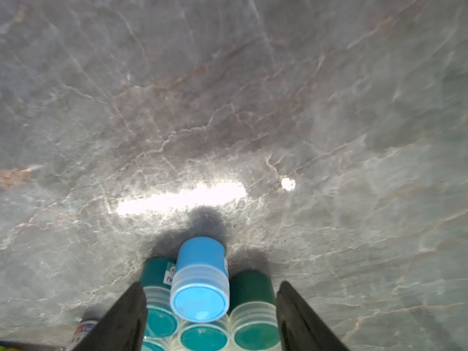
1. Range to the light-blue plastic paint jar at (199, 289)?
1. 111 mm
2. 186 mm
1
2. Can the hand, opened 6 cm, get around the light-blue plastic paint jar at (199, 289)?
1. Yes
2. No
1
